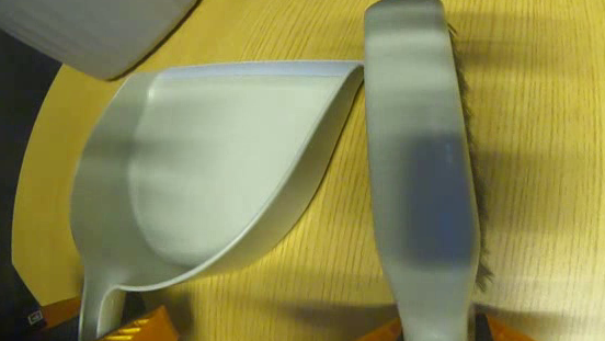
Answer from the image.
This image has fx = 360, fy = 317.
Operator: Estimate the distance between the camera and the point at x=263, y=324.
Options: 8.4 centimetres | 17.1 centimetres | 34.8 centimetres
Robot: 17.1 centimetres
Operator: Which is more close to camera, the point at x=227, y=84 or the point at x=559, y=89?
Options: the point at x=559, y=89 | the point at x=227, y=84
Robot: the point at x=559, y=89
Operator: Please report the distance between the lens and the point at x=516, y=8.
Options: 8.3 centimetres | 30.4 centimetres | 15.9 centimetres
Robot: 15.9 centimetres
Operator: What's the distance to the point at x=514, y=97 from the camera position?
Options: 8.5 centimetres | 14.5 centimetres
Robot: 14.5 centimetres
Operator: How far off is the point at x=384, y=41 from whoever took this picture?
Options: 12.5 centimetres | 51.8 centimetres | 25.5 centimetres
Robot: 12.5 centimetres
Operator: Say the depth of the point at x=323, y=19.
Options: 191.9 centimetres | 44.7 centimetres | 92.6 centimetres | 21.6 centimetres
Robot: 21.6 centimetres
